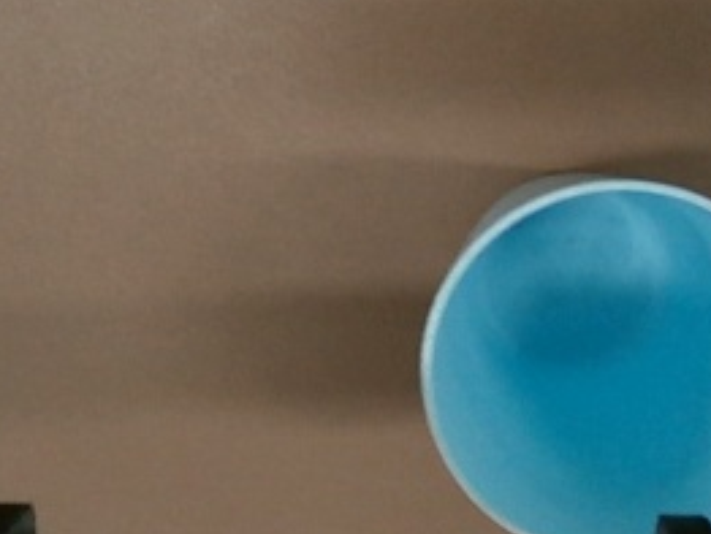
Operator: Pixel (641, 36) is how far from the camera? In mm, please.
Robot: 268 mm.
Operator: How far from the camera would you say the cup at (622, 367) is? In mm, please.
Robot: 280 mm.
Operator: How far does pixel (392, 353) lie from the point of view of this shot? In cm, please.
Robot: 29.4 cm.
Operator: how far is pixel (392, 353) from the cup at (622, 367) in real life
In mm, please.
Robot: 62 mm.
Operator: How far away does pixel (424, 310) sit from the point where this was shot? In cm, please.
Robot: 29.0 cm.
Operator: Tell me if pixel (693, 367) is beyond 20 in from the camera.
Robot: No.
